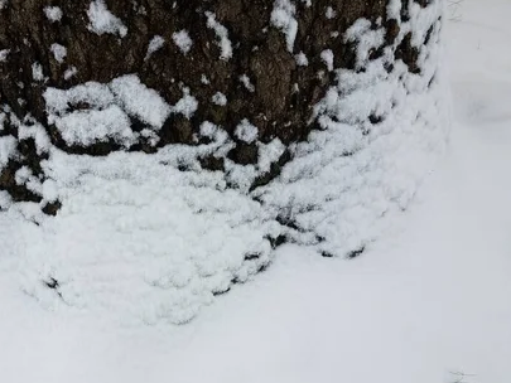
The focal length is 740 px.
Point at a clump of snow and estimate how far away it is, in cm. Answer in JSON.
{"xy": [105, 111], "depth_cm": 86.6}
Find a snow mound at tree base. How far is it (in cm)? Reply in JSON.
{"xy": [168, 223], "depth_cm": 92.3}
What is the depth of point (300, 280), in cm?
96.8
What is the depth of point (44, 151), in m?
0.91
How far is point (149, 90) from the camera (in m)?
0.85
